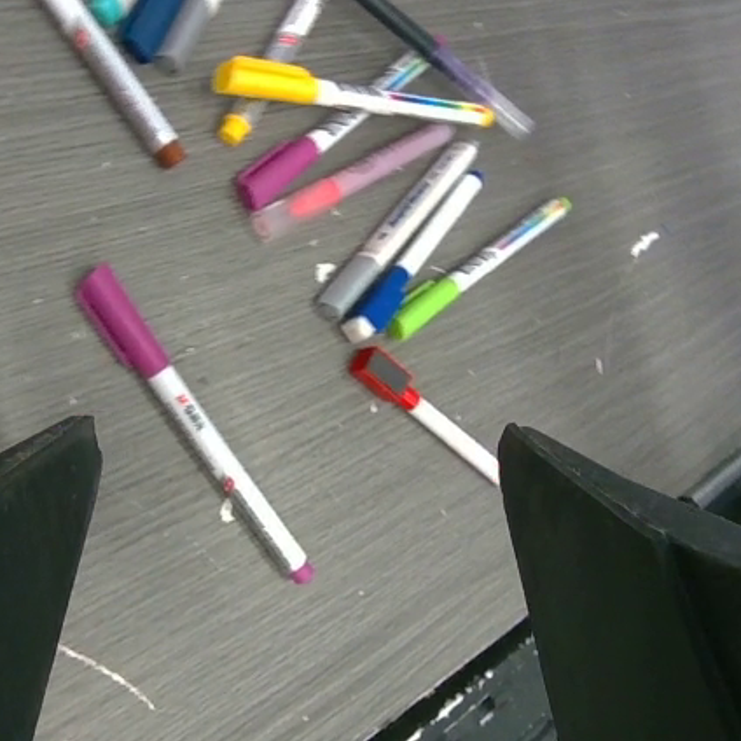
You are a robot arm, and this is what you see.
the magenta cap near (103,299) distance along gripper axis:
8 cm
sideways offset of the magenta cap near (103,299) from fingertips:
left 7 cm
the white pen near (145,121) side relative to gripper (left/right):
left
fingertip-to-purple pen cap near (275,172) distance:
15 cm
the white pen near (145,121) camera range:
25 cm
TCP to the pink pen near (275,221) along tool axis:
13 cm
